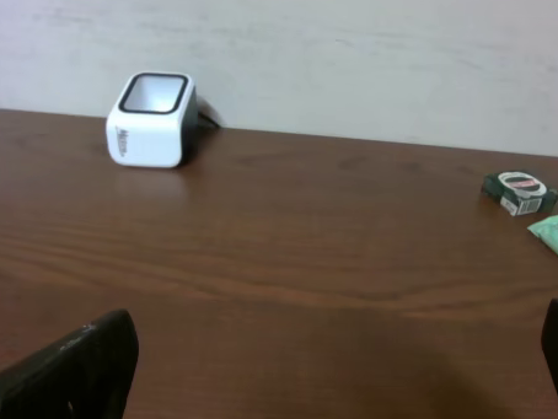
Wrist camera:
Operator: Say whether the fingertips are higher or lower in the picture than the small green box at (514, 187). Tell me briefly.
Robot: The fingertips are lower in the picture.
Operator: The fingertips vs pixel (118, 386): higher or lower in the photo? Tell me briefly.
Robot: In the photo, the fingertips appear higher than pixel (118, 386).
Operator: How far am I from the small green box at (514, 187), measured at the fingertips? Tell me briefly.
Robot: 43.4cm from the fingertips.
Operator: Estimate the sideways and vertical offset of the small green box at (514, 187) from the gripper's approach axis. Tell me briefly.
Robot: You'd move 21.3cm to the right and 11.4cm down.
